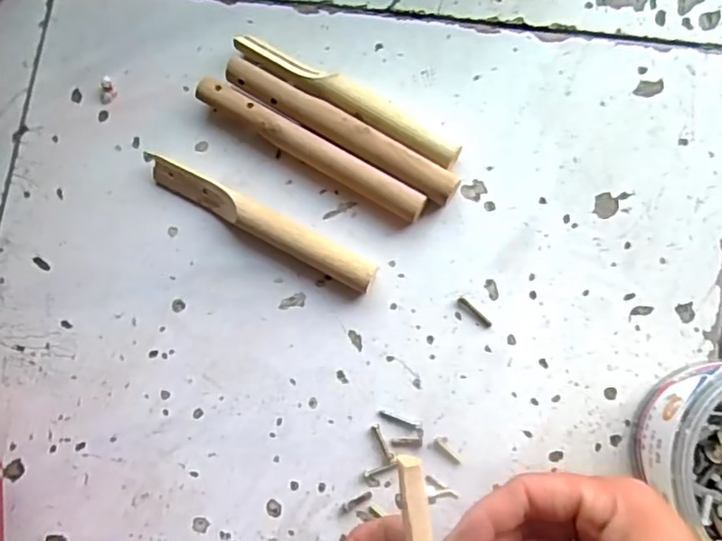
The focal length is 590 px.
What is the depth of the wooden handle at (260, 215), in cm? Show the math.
Edges: (145, 153), (375, 275)
Actual size ≈ 17.6 cm
Size in the image = √((375 - 145)² + (275 - 153)²) = 260 px
Distance = focal length × actual size / size in the image = 590 × 17.6 / 260 = 39.9 cm
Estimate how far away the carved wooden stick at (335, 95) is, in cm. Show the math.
Edges: (236, 36), (457, 157)
Actual size ≈ 17.3 cm
Size in the image = √((457 - 236)² + (157 - 36)²) = 252 px
Distance = focal length × actual size / size in the image = 590 × 17.3 / 252 = 40.5 cm
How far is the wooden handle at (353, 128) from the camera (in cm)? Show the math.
Edges: (227, 63), (453, 194)
Actual size ≈ 17.7 cm
Size in the image = √((453 - 227)² + (194 - 63)²) = 261 px
Distance = focal length × actual size / size in the image = 590 × 17.7 / 261 = 40.0 cm
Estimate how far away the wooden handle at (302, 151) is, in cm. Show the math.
Edges: (198, 85), (422, 212)
Actual size ≈ 17.6 cm
Size in the image = √((422 - 198)² + (212 - 85)²) = 257 px
Distance = focal length × actual size / size in the image = 590 × 17.6 / 257 = 40.4 cm
